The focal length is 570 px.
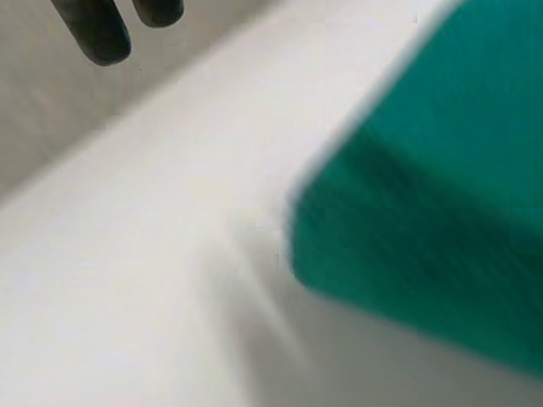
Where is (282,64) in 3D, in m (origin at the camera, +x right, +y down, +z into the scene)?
(0.010, -0.124, 0.503)

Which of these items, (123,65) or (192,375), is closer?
(192,375)

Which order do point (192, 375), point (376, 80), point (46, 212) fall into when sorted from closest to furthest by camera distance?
point (192, 375)
point (376, 80)
point (46, 212)

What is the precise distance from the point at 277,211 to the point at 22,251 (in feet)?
0.90

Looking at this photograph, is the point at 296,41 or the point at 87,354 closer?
the point at 87,354

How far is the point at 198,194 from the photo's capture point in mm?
394

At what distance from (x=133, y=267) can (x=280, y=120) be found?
14.6 centimetres

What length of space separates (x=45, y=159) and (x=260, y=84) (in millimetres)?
300

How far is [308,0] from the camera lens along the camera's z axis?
60.9 centimetres

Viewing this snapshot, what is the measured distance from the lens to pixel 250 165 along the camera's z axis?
38.6cm

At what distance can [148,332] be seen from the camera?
11.70 inches

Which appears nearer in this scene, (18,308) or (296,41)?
(18,308)

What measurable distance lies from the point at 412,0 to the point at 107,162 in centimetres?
31.6

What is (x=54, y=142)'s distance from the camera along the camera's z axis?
0.66 metres

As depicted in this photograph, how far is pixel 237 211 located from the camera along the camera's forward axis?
1.140ft

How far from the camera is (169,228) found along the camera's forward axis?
1.233 feet

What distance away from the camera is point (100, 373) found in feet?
0.97

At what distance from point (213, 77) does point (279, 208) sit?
294 mm

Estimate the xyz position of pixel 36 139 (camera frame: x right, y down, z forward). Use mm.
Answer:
(-258, -71, 650)

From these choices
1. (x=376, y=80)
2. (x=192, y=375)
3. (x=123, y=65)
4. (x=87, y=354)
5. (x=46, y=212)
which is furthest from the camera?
(x=123, y=65)

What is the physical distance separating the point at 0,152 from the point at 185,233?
14.92 inches

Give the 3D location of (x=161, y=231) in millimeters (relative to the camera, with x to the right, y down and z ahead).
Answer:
(-71, 18, 380)

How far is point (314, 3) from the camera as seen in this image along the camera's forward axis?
0.59 meters
